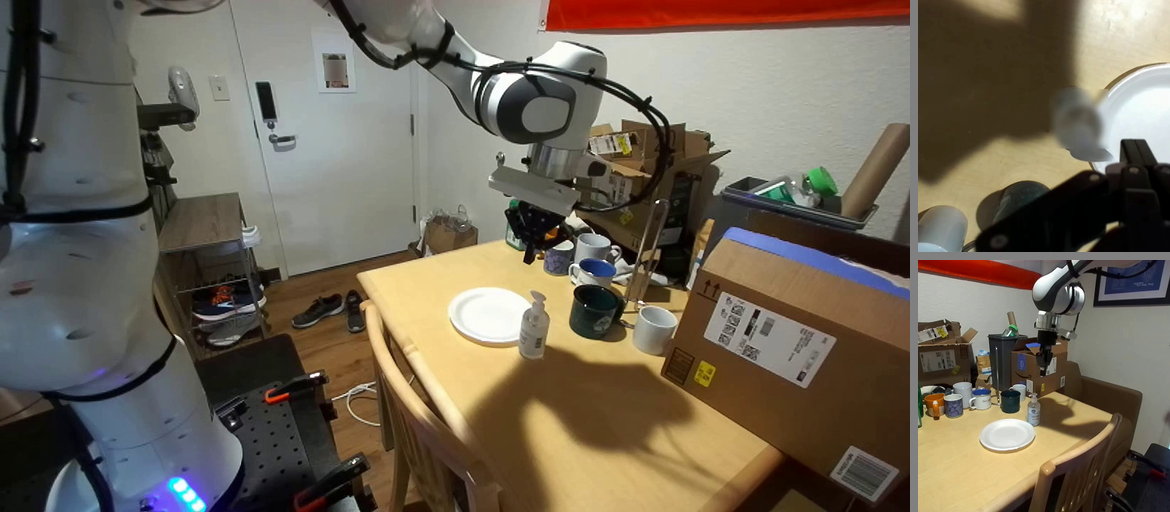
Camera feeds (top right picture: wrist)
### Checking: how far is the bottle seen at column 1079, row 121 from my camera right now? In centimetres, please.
30.7 centimetres

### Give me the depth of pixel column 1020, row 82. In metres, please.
0.397 metres

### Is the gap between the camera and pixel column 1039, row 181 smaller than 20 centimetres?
no

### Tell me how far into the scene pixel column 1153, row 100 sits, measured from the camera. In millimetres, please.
402 millimetres

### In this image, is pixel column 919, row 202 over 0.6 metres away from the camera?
no

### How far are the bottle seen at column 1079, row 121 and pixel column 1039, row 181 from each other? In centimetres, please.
18.0 centimetres

